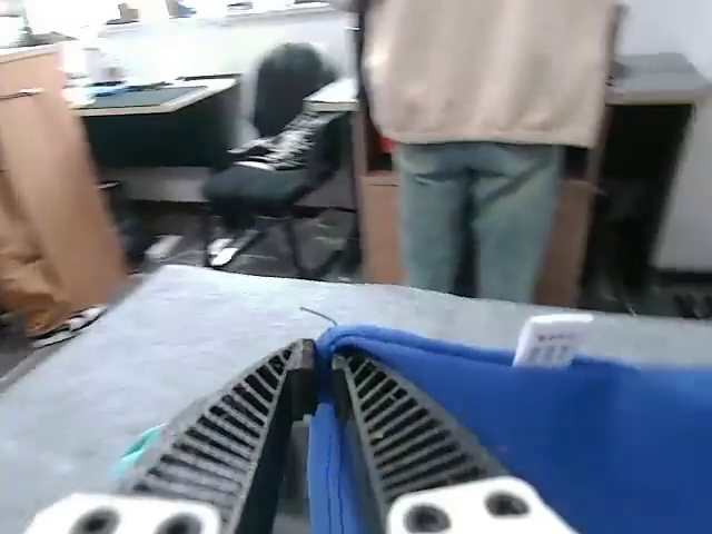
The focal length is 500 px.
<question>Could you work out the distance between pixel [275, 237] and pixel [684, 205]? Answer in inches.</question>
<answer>Approx. 60.6 inches</answer>
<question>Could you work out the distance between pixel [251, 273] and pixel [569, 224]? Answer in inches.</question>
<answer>Approx. 49.3 inches</answer>
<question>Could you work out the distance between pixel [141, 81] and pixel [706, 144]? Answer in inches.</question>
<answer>Approx. 98.0 inches</answer>
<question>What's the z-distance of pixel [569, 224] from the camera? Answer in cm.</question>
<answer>Approx. 118.2 centimeters</answer>
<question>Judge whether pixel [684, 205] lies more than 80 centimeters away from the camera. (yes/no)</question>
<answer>Yes</answer>
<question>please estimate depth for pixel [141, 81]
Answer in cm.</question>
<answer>Approx. 264.9 centimeters</answer>
